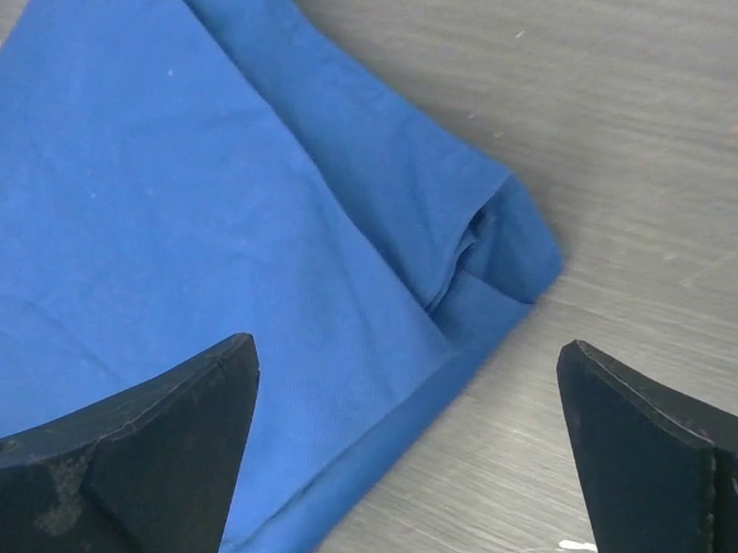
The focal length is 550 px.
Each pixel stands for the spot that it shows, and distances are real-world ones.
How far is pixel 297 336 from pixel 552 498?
182mm

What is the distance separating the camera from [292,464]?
0.280m

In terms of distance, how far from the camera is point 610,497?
0.106m

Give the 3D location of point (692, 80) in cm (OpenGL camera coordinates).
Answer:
(18.3, 11.1, -29.6)

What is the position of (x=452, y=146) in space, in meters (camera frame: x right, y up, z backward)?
(0.042, 0.064, -0.270)

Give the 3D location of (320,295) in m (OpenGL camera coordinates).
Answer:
(-0.024, -0.010, -0.278)

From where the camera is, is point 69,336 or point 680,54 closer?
point 680,54

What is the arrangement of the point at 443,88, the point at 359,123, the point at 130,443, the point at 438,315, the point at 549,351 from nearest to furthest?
1. the point at 130,443
2. the point at 438,315
3. the point at 359,123
4. the point at 549,351
5. the point at 443,88

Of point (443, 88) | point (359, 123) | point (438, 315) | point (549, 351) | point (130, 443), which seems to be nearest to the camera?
point (130, 443)

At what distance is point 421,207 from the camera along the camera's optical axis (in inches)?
10.59

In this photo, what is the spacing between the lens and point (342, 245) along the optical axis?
0.273 meters

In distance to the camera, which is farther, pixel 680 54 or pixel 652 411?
pixel 680 54

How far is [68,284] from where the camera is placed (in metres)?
0.365

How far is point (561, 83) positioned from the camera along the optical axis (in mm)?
323

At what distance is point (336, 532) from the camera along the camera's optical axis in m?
0.370

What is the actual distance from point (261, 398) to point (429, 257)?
11.4cm

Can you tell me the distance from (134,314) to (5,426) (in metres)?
0.120

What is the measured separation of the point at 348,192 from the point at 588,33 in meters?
0.176

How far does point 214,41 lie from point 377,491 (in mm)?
289

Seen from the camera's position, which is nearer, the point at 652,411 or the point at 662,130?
the point at 652,411

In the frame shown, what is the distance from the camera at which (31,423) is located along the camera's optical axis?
0.370 m

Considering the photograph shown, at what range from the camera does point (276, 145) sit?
29.4 centimetres

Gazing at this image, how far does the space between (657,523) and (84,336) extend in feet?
1.170
